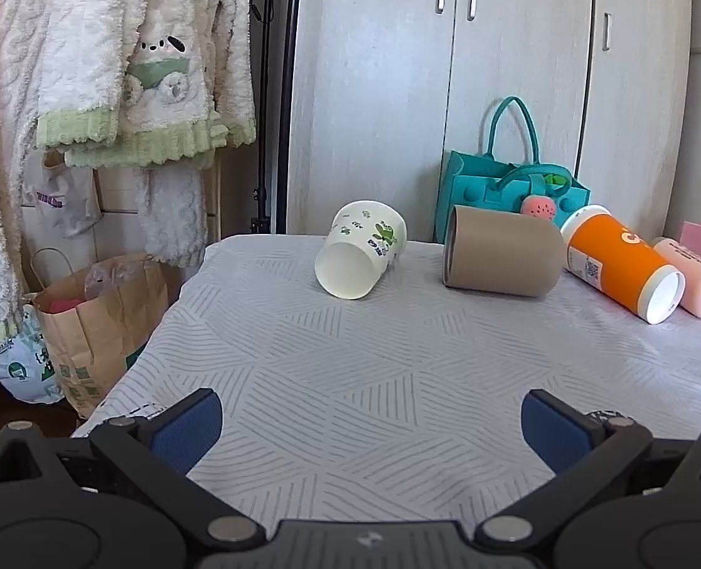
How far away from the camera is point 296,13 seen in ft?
2.52

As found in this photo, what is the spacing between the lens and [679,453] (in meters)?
0.08

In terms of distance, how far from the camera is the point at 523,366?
0.30 metres

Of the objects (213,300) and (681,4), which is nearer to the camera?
(213,300)

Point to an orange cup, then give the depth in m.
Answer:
(620, 264), 0.399 m

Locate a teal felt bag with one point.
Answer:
(511,186)

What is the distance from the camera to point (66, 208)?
103.8 centimetres

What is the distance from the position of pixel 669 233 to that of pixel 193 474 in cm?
134.5

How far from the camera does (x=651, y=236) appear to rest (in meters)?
1.11

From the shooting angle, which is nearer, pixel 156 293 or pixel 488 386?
pixel 488 386

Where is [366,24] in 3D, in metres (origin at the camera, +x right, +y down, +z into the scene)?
(0.029, -0.545, 0.873)

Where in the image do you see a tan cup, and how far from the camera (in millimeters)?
[501,259], 388 millimeters

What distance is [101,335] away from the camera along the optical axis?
2.782ft

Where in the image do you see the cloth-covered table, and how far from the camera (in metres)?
(361, 386), 0.275 metres

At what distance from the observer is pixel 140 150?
621mm

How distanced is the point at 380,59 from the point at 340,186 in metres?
0.29

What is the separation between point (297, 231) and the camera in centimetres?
103.4

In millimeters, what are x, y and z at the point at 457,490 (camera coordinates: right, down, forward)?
(49, 96, 197)

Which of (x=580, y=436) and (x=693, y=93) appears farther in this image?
(x=693, y=93)

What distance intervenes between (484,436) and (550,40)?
1000mm

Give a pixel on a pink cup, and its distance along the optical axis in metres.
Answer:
[693,276], 0.395 metres

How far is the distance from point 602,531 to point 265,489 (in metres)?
0.17
